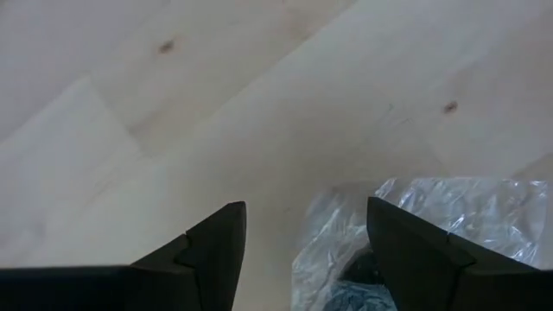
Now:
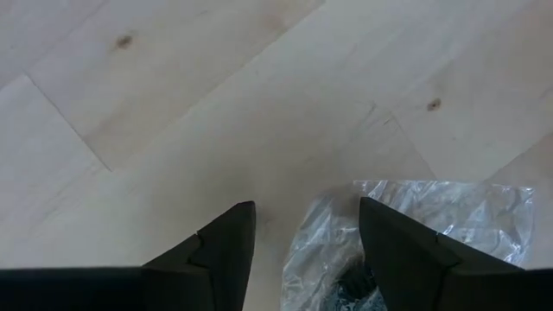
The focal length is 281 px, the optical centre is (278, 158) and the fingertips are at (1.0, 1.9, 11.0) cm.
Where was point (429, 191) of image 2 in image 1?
[437, 187]
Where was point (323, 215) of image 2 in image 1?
[328, 211]
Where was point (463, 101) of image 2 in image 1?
[481, 104]
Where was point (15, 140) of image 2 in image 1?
[72, 131]
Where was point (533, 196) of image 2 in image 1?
[546, 189]
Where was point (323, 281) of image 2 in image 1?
[330, 275]
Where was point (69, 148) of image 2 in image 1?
[115, 139]
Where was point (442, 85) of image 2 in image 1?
[460, 89]
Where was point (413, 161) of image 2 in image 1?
[424, 159]
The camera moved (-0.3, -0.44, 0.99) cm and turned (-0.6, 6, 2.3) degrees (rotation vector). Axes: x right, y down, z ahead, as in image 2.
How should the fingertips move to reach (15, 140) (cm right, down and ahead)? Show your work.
In image 1: (72, 131)
Lens distortion: small
With the camera's turn undone = (72, 131) rotated by (0.6, -6, -2.3) degrees = (21, 135)
Parallax in x = 21 - 15 = 6 px, too small to triangulate
Depth by eye ≈ 9.9 cm
Right of the camera = (x - centre x) × depth / focal length = (15 - 278) × 9.9 / 281 = -9.3 cm
Down from the camera = (y - centre y) × depth / focal length = (140 - 158) × 9.9 / 281 = -0.6 cm
From the fingertips = (right, down, depth) - fingertips = (-9.3, -0.6, 9.9) - (1.0, 1.9, 11.0) = (-10.3, -2.5, -1.1) cm
Between the fingers? no
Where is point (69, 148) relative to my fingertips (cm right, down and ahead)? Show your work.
In image 1: (115, 139)
Lens distortion: small
With the camera's turn undone = (115, 139) rotated by (0.6, -6, -2.3) degrees = (72, 142)
Parallax in y = 142 - 148 = -6 px, too small to triangulate
Depth by eye ≈ 10.0 cm
Right of the camera = (x - centre x) × depth / focal length = (69 - 278) × 10.0 / 281 = -7.4 cm
Down from the camera = (y - centre y) × depth / focal length = (148 - 158) × 10.0 / 281 = -0.4 cm
From the fingertips = (right, down, depth) - fingertips = (-7.4, -0.4, 10.0) - (1.0, 1.9, 11.0) = (-8.4, -2.3, -1.0) cm
Between the fingers? no
